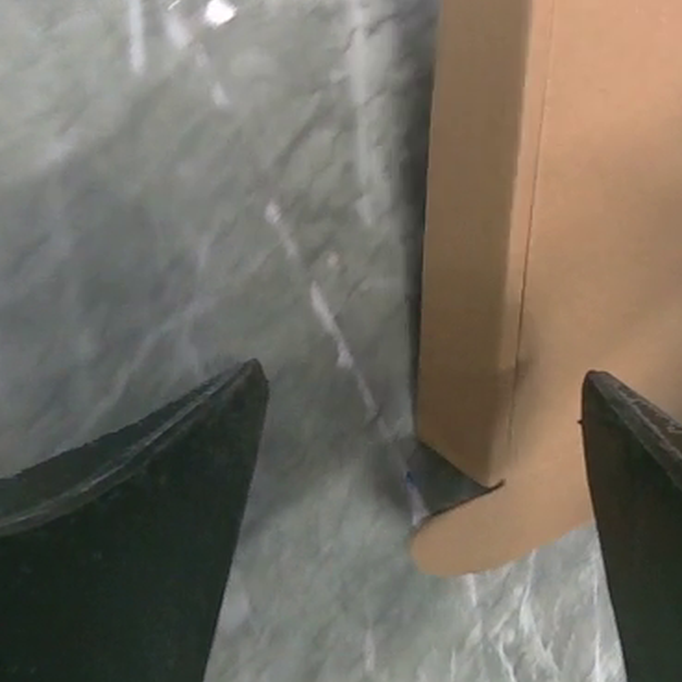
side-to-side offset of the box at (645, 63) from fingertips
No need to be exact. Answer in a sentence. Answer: Measured left/right from the fingertips, the box at (645, 63) sits 51 mm to the right.
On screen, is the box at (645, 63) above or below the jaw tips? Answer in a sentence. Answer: The box at (645, 63) appears above the jaw tips in the camera image.
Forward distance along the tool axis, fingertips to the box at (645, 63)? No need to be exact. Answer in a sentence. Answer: In the gripper's forward direction, the gap from the tips to the box at (645, 63) measures 68 mm.
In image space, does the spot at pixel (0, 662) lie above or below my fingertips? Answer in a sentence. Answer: In the photo, the spot at pixel (0, 662) is below the fingertips.
